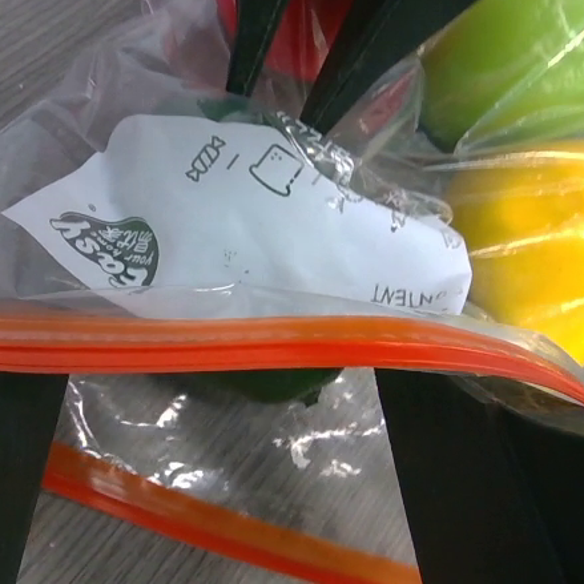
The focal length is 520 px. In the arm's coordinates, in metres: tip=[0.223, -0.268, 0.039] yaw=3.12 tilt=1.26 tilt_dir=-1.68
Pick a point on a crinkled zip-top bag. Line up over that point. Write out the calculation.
Crinkled zip-top bag: at (241, 230)
Where the gripper would land: (221, 326)
Gap right in the picture ≈ -0.006 m (measured parallel to the ground, though from here the point appears right of the landing spot)
Gap up in the picture ≈ 0.012 m
Picture right, in the arm's axes = (cos(yaw), sin(yaw)) = (cos(3.12), sin(3.12)) = (-1.000, 0.022)
Picture up, in the arm's axes = (-sin(yaw), cos(yaw)) = (-0.022, -1.000)
Move = gap right · picture right + gap up · picture up = -0.006 · (-1.000, 0.022) + 0.012 · (-0.022, -1.000) = (0.006, -0.012) m
New position = tip + move = (0.223, -0.268) + (0.006, -0.012) = (0.229, -0.280) m
Distance to move = √(0.006² + (-0.012)²) = 0.013 m
Lined up before moving (within 0.02 m)? 0.013 < 0.02, so yes
